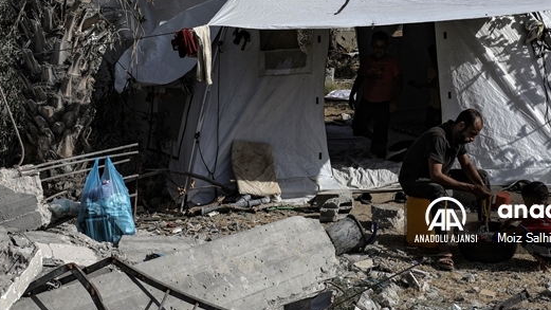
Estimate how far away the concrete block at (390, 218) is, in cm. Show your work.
Opposite edges: (371, 218), (405, 218)
Physical size ≈ 29.6 cm
Size in the image = 405 - 371 = 34 px
Focal length ≈ 910 px
Distance = focal length · physical size / size in the image = 910 · 29.6 / 34 = 792.2 cm
